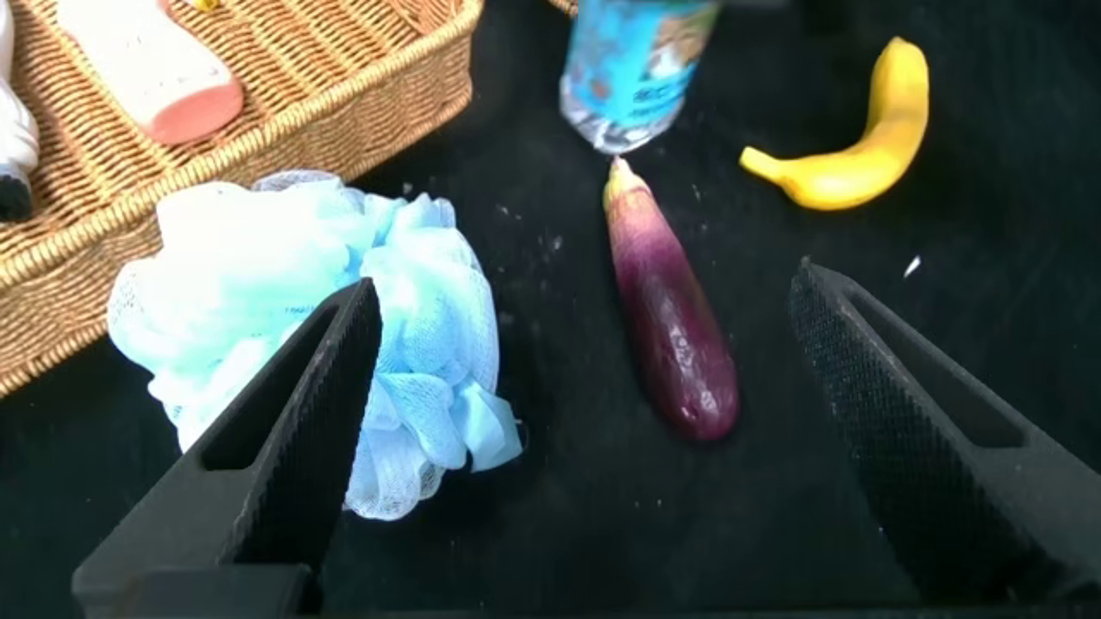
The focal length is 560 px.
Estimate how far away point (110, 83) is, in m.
0.278
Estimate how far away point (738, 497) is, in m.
0.276
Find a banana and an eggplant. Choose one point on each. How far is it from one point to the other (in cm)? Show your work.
Banana: at (831, 181), depth ~ 33.9 cm
Eggplant: at (678, 343), depth ~ 26.9 cm
Gap across the image ~ 14.7 cm
Depth gap = 33.9 - 26.9 = 7.0 cm
Total distance = sqrt(gap across the image**2 + depth gap**2) = sqrt(14.7**2 + 7.0**2) = 16.3 cm
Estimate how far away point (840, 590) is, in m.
0.265
